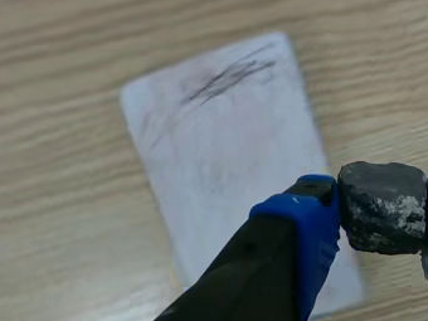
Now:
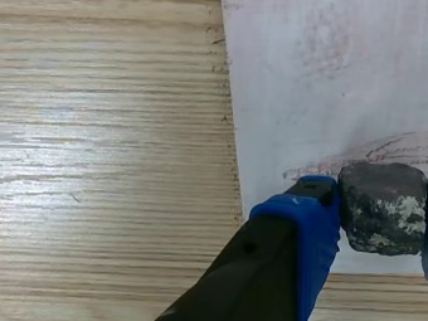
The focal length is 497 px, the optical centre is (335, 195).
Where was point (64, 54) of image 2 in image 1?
[66, 227]
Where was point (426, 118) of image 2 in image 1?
hidden
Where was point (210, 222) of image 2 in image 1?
hidden
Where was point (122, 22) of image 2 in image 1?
[95, 197]
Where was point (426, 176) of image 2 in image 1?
moved
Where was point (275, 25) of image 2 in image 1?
[177, 173]
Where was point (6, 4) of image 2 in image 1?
[28, 207]
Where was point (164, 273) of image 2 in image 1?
out of view
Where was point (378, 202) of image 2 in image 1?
moved
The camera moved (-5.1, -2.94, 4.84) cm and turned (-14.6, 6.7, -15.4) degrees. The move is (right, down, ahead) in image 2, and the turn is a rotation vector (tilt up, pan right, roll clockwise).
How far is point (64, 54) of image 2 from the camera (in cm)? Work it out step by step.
Same point in image 1: (66, 227)
Lens distortion: small
With the camera's turn undone = (66, 227) rotated by (14.6, -6.7, 15.4) degrees = (-7, 8)
Disparity in x = -7 - 64 = -71 px
Pixels from centre = -7 - 335 = -342 px
Depth = (focal length * move right - pixels from centre * move ahead) / disparity = (497 * (-5.1) - (-342) * 4.84) / (-71) = (-2534.7 - (-1655.28)) / (-71) = -879.42 / (-71) = 12.4 cm
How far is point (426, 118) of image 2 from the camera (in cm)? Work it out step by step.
Same point in image 1: hidden, so can't triangulate
Estimated depth ~ 11.5 cm
